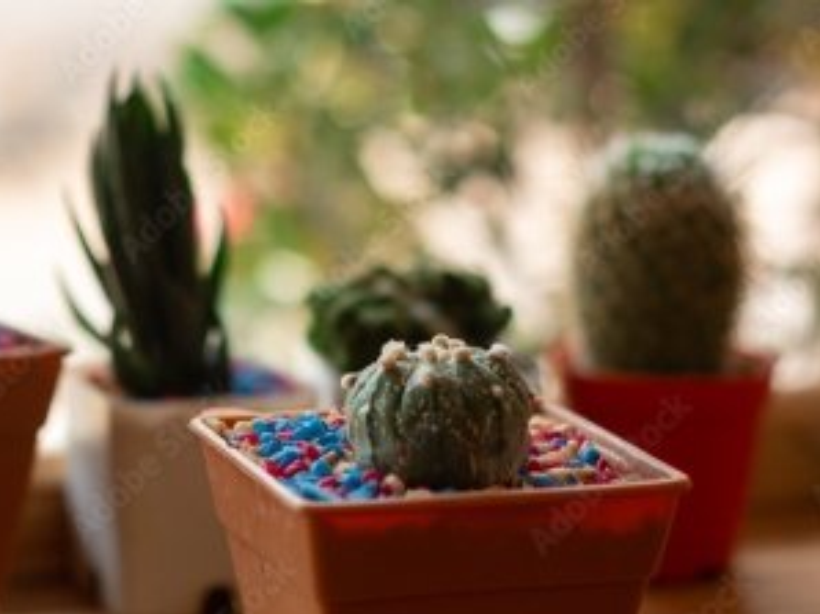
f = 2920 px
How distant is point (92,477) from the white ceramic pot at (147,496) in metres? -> ~0.021 metres
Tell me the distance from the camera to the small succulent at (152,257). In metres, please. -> It's roughly 0.619 metres from the lens.
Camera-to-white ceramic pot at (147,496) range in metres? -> Close to 0.623 metres.
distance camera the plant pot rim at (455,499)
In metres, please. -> That's 0.492 metres.
